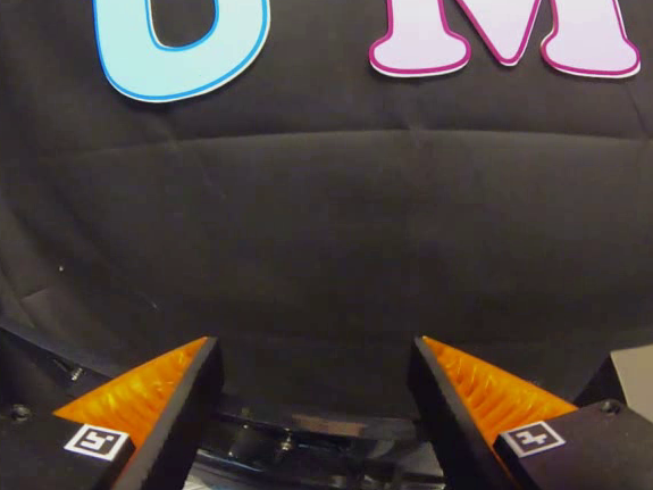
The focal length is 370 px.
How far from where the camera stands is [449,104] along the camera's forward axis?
36.8 cm

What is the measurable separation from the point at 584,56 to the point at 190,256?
0.628 metres

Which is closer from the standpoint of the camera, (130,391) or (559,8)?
(130,391)

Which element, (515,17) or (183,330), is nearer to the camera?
(515,17)

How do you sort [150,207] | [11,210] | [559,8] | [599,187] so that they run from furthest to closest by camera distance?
1. [11,210]
2. [150,207]
3. [599,187]
4. [559,8]

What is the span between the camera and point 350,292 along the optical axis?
0.523 metres

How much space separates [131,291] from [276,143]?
43.5 centimetres

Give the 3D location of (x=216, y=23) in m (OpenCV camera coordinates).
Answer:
(-0.134, -0.304, 0.360)

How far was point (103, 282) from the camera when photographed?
24.85 inches

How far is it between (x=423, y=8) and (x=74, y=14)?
20.52 inches

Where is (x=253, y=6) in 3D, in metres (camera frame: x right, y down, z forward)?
(-0.085, -0.316, 0.342)

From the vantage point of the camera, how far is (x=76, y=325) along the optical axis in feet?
2.315

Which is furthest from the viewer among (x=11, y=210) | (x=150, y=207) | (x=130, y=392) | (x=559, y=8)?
(x=11, y=210)

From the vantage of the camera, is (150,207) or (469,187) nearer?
(469,187)

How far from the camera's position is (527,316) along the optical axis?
489 mm

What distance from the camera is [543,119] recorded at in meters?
0.352

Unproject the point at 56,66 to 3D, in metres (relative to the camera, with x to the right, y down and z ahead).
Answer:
(-0.445, -0.320, 0.418)

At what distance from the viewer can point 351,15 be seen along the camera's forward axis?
33.4cm

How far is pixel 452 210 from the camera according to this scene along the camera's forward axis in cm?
43.2

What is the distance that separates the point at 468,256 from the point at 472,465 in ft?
1.352

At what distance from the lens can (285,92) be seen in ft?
1.298

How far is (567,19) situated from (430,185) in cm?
29.5

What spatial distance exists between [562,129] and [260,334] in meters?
0.564
